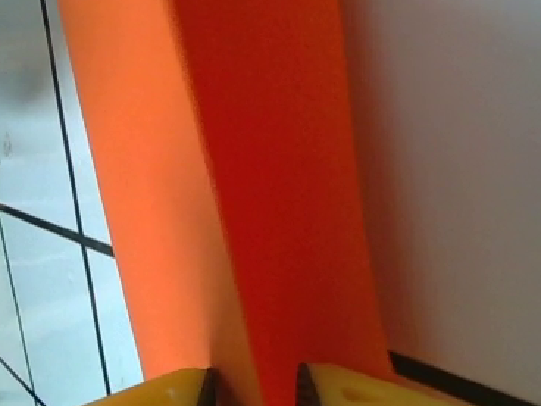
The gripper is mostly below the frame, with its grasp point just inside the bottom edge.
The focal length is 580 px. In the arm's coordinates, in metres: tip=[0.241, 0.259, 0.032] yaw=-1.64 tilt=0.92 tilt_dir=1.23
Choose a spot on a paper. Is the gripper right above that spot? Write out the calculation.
Paper: at (246, 116)
Where the gripper would land: (257, 395)
Gap right in the image ≈ -0.011 m
Gap up in the image ≈ 0.042 m
Image right, in the arm's axes = (cos(yaw), sin(yaw)) = (cos(-1.64), sin(-1.64)) = (-0.069, -0.998)
Image up, in the arm's axes = (-sin(yaw), cos(yaw)) = (0.998, -0.069)
Move = gap right × image right + gap up × image up = -0.011 × (-0.069, -0.998) + 0.042 × (0.998, -0.069) = (0.043, 0.008) m
Target = tip + move = (0.241, 0.259) + (0.043, 0.008) = (0.284, 0.267) m
Length of the move = √(0.043² + 0.008²) = 0.044 m
Lined up (within 0.02 m)? 0.044 ≥ 0.02, so no
